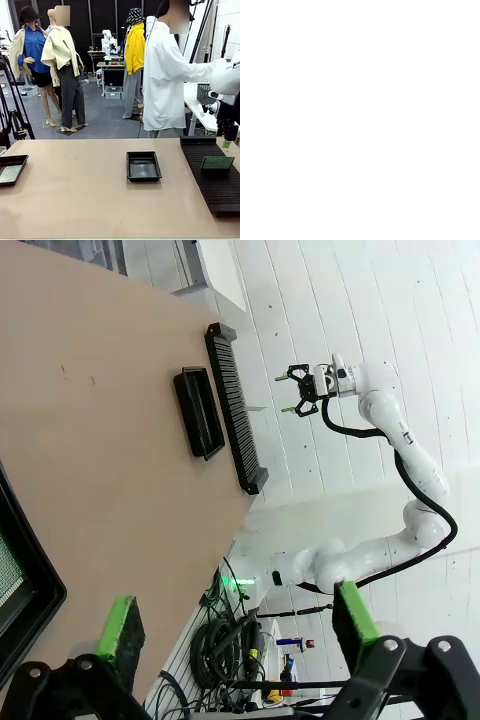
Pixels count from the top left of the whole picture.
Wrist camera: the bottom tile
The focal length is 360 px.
The vector from the spot at pixel (x=60, y=704) to the ESD tray at (x=36, y=581) has a length of 0.246 m.
Of the ESD tray at (x=36, y=581) and the spot at pixel (x=267, y=496), the more remote from the camera is the spot at pixel (x=267, y=496).
As the crow flies, the spot at pixel (x=166, y=342) to the spot at pixel (x=38, y=419) is 0.401 m.
The estimated depth of the spot at pixel (x=60, y=704) from the camera is 0.086 m.
The depth of the spot at pixel (x=87, y=476) is 0.402 m.
